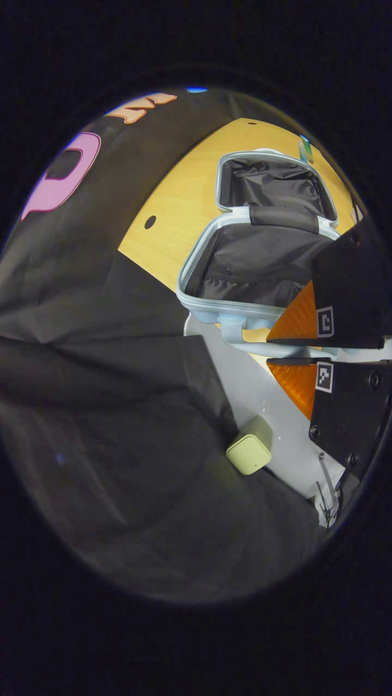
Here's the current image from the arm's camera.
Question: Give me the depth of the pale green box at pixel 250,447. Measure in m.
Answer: Its depth is about 0.60 m.

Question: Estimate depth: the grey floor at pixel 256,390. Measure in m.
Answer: 0.88 m from the camera.

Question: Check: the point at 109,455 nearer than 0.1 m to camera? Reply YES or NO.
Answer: NO.

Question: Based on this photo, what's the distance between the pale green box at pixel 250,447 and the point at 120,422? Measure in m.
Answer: Estimated: 0.56 m.

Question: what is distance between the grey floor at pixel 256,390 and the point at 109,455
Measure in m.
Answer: It's about 0.83 m.

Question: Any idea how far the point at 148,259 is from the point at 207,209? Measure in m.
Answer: Around 0.23 m, point to point.

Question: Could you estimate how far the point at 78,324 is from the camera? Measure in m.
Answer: The camera is 0.50 m from the point at 78,324.

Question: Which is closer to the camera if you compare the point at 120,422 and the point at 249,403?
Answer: The point at 120,422 is in front.

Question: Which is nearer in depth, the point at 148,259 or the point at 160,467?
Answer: That's the point at 160,467.

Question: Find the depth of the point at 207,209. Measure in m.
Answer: Close to 0.34 m.

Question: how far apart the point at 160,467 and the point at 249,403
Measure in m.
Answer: Roughly 0.68 m in a straight line.

